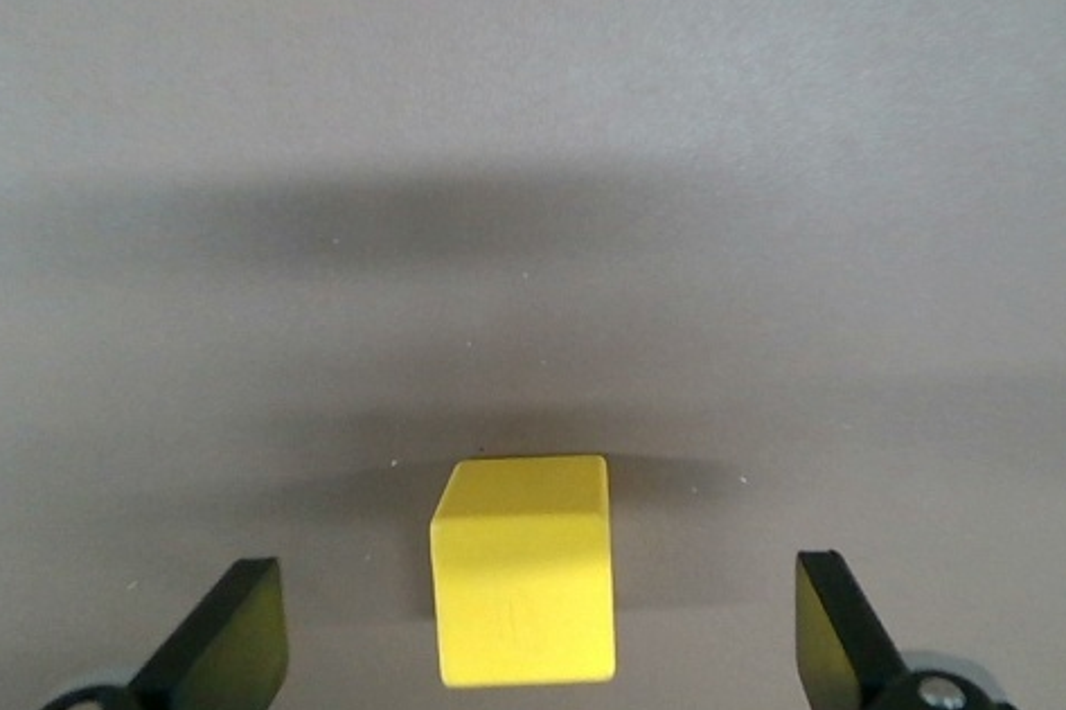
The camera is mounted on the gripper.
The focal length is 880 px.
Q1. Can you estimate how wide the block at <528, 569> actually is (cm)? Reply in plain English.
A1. 5.2 centimeters, roughly.

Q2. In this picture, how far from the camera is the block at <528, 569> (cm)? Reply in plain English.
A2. Estimated at 25.1 centimeters.

